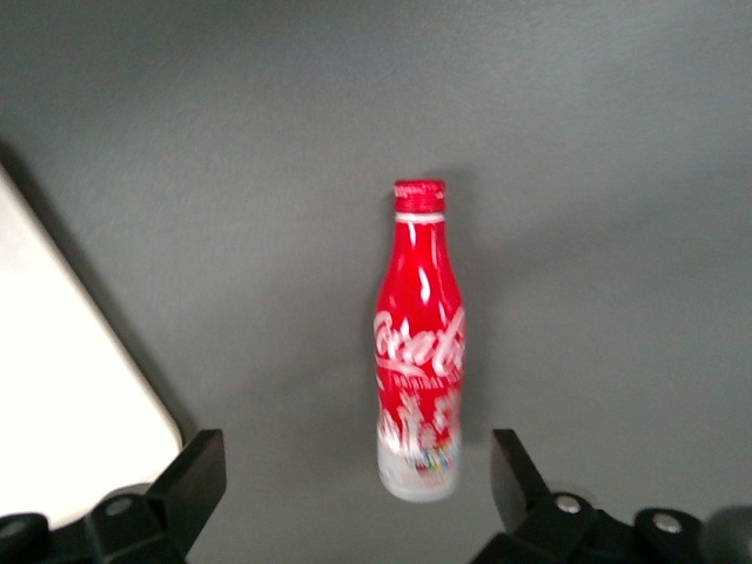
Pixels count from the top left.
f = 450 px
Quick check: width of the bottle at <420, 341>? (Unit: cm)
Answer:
4.8 cm
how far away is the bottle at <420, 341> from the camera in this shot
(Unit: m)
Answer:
0.230 m
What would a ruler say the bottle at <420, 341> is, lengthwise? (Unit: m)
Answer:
0.180 m
